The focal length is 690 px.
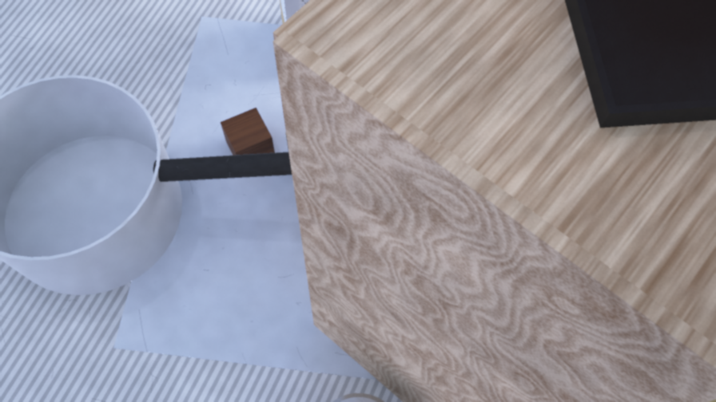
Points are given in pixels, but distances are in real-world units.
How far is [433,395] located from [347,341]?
118 mm

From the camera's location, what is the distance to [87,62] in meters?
0.847

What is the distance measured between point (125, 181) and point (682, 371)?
2.134 ft

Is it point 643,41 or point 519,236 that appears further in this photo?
point 643,41

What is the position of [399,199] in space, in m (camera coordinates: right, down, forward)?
(0.019, -0.001, 0.321)

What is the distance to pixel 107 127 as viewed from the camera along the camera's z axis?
2.564 ft

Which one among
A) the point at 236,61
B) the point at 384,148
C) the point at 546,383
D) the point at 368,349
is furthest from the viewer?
the point at 236,61

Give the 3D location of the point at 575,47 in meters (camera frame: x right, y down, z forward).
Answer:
(0.093, -0.066, 0.294)

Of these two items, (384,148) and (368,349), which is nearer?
(384,148)

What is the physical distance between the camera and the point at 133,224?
0.645 m

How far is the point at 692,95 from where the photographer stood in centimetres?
28.1

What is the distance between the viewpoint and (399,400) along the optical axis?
68.4cm

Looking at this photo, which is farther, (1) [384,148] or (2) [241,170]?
(2) [241,170]

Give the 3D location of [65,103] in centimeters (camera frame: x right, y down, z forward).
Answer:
(-31.2, -10.4, 73.5)

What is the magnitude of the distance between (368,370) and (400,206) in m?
0.397

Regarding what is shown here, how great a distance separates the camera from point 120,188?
77.0 cm

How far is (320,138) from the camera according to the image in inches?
13.11

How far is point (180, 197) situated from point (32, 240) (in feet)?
0.534

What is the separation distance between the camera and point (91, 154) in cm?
78.8

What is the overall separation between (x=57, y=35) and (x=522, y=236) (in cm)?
77.6

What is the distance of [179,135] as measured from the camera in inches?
31.69

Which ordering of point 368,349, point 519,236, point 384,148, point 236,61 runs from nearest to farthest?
point 519,236
point 384,148
point 368,349
point 236,61

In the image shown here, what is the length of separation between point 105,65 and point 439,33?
2.151ft
